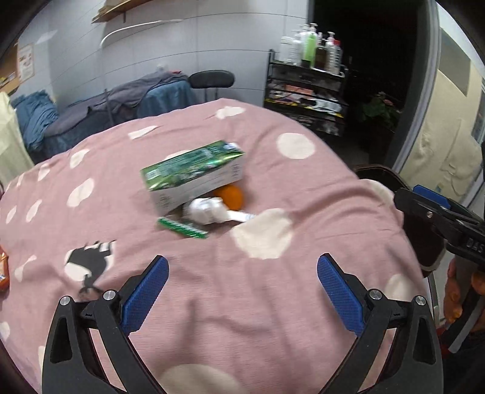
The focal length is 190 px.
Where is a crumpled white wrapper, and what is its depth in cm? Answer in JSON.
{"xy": [206, 209], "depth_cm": 19.8}
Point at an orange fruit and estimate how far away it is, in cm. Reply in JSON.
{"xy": [230, 196], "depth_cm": 25.1}
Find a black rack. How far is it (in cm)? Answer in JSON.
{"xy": [306, 94], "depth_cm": 60.7}
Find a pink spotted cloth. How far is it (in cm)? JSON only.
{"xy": [212, 303], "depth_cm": 12.8}
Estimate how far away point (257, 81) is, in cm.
109.8
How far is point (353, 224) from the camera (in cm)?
17.8
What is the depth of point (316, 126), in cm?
66.3
